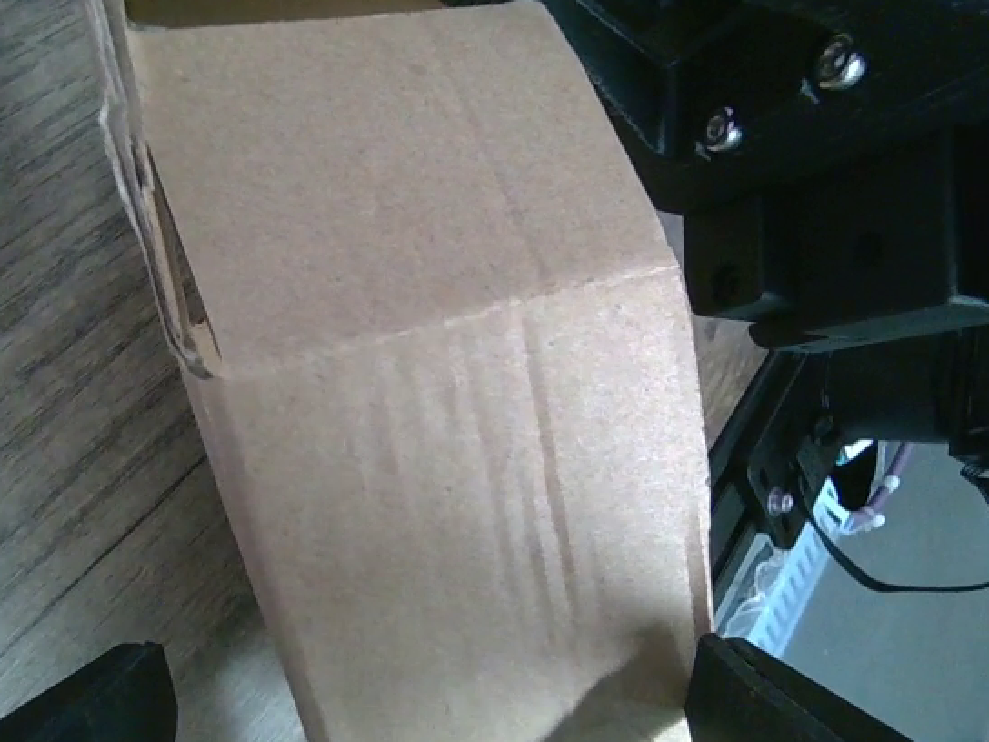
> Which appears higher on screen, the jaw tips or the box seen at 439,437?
the box seen at 439,437
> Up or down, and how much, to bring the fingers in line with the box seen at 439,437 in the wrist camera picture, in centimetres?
up by 3.8
